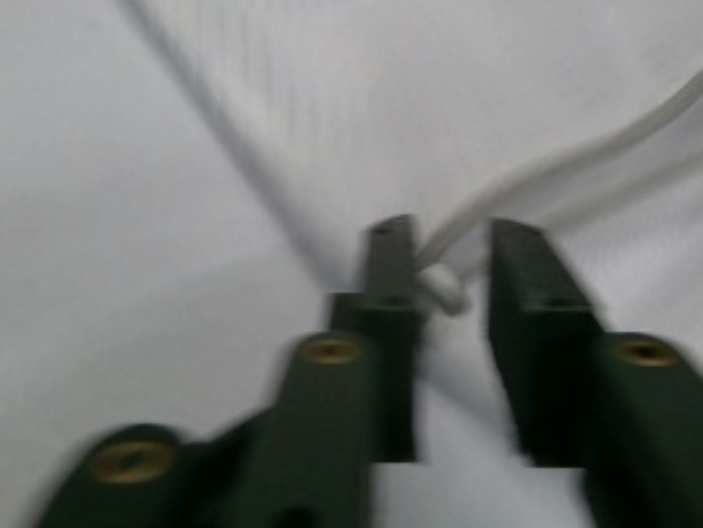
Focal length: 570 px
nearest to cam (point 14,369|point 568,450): point 568,450
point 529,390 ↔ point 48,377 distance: 10 cm
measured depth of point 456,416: 14 cm
